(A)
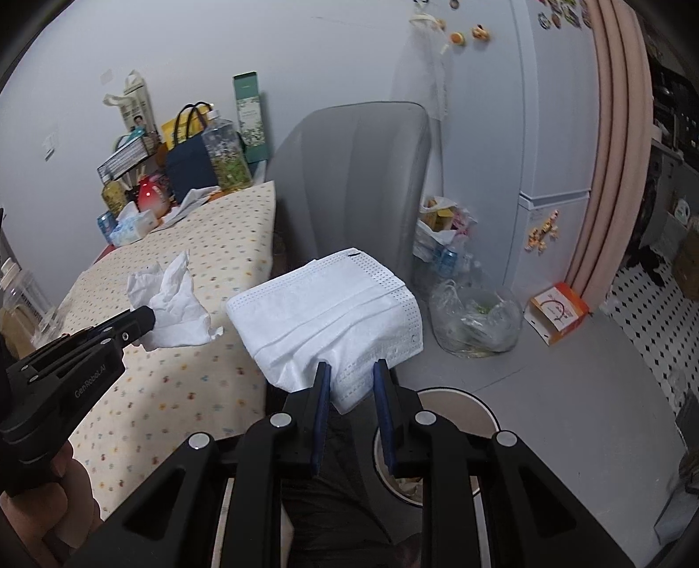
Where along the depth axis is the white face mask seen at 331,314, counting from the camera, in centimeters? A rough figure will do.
About 14 centimetres.
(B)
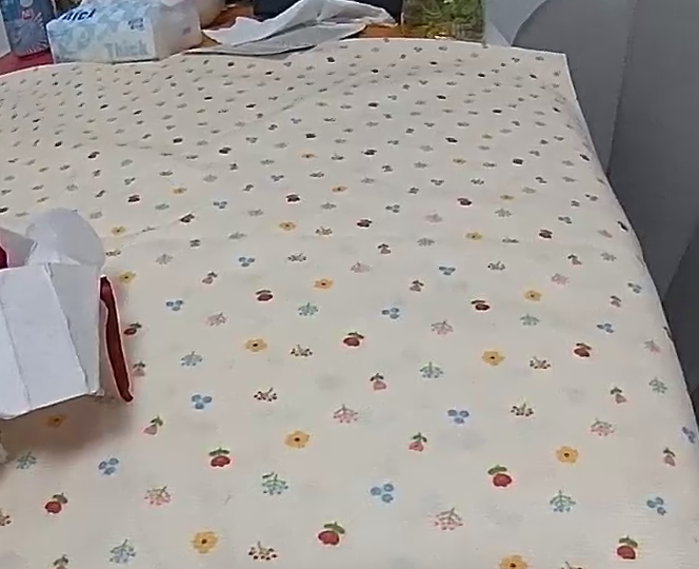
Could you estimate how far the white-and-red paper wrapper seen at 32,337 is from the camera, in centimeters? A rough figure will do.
17 centimetres.
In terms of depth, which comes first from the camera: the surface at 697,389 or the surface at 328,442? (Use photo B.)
The surface at 328,442 is closest.
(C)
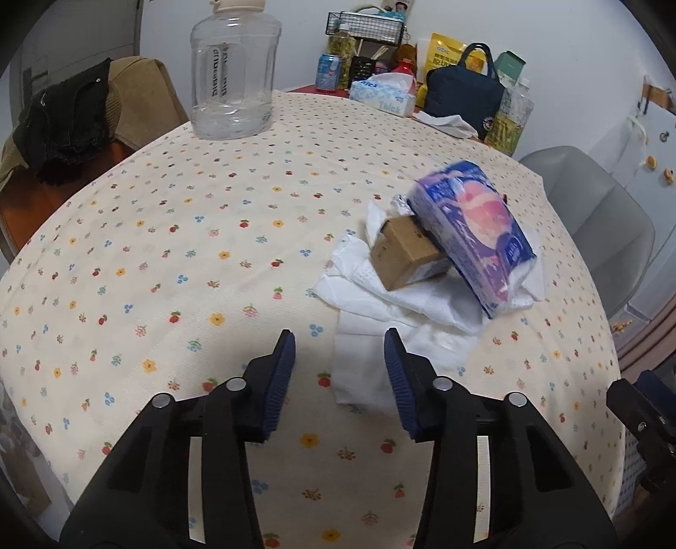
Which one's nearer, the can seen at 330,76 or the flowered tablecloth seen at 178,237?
The flowered tablecloth is nearer.
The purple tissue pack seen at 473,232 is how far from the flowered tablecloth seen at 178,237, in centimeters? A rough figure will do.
roughly 19 centimetres
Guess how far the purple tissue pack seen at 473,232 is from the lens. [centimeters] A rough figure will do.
10 centimetres from the camera.
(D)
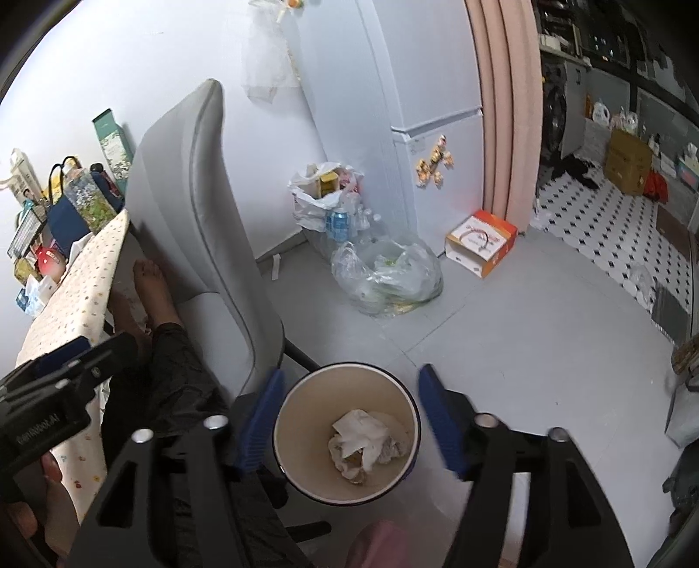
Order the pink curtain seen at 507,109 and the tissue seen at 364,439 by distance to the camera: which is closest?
I'd say the tissue.
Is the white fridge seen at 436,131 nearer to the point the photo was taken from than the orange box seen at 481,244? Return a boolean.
True
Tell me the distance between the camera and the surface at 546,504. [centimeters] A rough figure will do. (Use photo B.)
I'd estimate 19 centimetres.
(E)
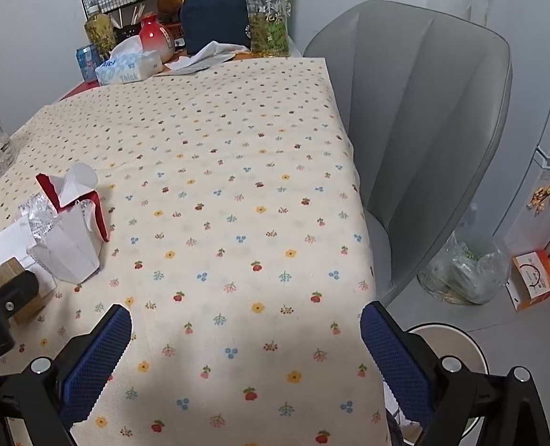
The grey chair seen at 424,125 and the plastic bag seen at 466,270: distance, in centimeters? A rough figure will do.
roughly 61 centimetres
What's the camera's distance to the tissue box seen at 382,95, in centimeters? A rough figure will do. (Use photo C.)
It's roughly 47 centimetres from the lens.
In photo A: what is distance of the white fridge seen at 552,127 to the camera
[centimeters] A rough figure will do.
Roughly 53 centimetres.
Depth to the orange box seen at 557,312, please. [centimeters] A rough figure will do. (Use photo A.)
The orange box seen at 557,312 sits about 91 centimetres away.
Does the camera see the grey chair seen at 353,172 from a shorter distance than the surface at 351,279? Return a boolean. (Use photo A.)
False
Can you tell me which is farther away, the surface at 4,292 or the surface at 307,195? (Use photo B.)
Farther: the surface at 307,195
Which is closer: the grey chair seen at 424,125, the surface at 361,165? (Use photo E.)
The grey chair seen at 424,125 is in front.
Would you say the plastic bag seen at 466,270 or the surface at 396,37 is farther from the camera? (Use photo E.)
My answer is the plastic bag seen at 466,270.
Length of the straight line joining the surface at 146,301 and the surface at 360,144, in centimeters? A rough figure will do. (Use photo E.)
Somewhere around 57 centimetres.
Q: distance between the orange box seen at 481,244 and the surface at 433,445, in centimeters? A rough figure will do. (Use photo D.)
Estimated: 75 centimetres.
